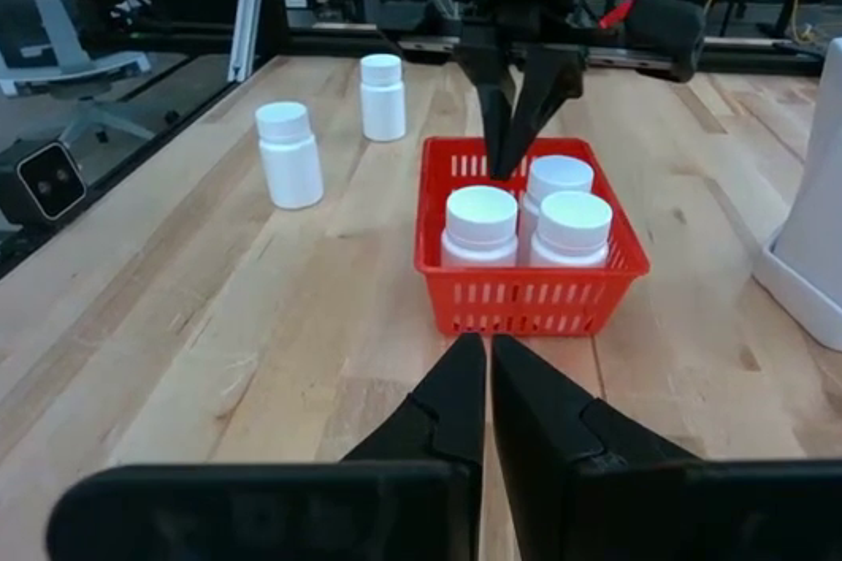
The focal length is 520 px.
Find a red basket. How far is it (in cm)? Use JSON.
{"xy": [489, 300], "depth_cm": 25.9}
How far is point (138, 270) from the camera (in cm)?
33.0
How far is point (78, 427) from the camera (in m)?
0.237
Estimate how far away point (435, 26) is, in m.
0.319
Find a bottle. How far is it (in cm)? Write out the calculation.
Location: (287, 143)
Edge pixels: (280, 103), (299, 208)
Size in pixels = sqrt((299 - 280)**2 + (208 - 103)**2) = 107 px
Real size ~ 7.5 cm
Distance = focal length * real size / size in pixels = 520 * 7.5 / 107 = 36.4 cm
